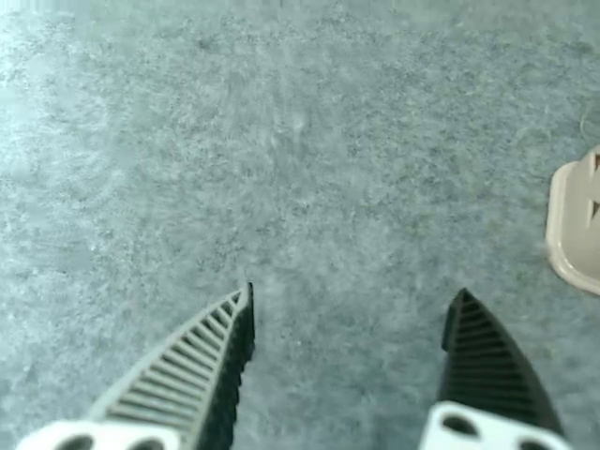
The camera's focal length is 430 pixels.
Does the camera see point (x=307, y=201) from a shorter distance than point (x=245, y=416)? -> No
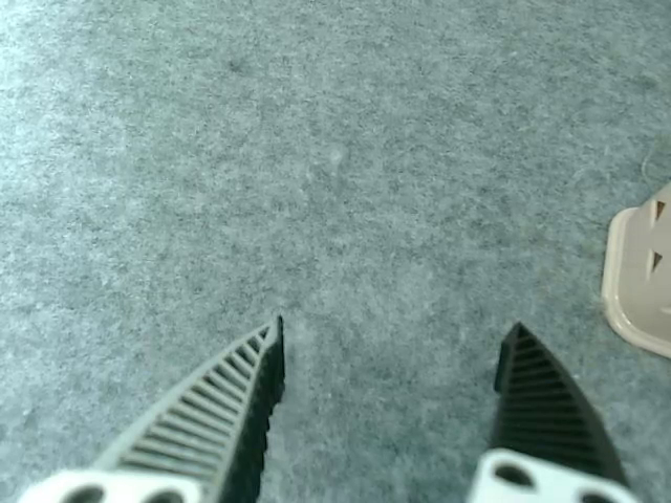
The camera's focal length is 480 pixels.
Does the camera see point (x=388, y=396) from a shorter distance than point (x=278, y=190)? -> Yes
